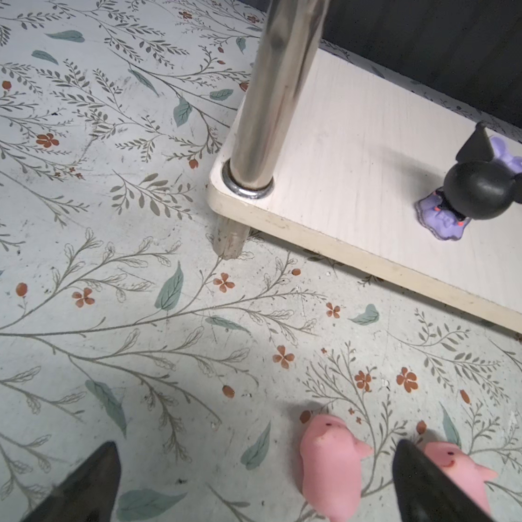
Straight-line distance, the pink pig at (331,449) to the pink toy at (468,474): 8.3 centimetres.
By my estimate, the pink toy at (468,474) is 17.6 centimetres from the camera.
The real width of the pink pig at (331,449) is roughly 3.0 centimetres.
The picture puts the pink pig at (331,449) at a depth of 16.2 centimetres.
